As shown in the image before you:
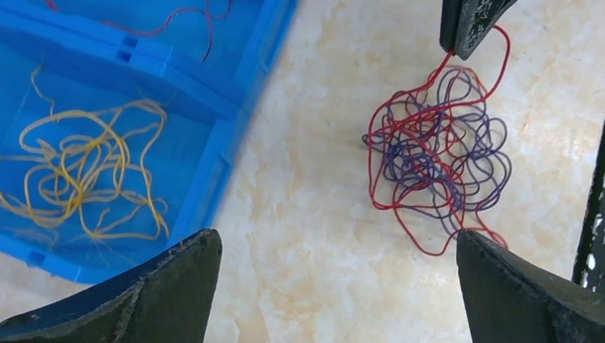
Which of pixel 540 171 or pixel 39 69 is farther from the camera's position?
pixel 39 69

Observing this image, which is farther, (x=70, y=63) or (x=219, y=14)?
(x=219, y=14)

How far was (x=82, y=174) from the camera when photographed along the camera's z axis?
1.311 feet

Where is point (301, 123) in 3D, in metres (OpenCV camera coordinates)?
(0.000, -0.042, 0.387)

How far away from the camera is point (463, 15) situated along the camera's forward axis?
18.8cm

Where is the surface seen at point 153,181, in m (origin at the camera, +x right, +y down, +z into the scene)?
(-0.132, 0.009, 0.394)

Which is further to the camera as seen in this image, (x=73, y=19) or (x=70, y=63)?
(x=70, y=63)

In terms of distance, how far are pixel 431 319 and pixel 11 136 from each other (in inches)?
16.07

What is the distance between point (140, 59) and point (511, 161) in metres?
0.298

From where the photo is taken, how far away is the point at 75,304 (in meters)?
0.089

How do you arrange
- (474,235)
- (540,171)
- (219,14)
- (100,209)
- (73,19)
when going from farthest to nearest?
(219,14)
(100,209)
(540,171)
(73,19)
(474,235)

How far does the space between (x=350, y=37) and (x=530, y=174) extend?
0.658 feet

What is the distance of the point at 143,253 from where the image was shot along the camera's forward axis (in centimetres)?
36.7

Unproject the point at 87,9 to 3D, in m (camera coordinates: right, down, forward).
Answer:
(-0.207, -0.157, 0.437)

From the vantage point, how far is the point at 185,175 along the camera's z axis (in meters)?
0.390

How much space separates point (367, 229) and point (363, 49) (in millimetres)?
163

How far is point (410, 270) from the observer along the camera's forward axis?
35.0 centimetres

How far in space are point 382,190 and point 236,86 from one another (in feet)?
0.482

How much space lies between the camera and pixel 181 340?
0.115 meters

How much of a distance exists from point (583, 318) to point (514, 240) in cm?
30.0

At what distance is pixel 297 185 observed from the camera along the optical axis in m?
0.378

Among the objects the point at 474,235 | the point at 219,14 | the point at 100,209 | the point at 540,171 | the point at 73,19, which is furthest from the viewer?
the point at 219,14

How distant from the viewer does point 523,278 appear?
94 mm
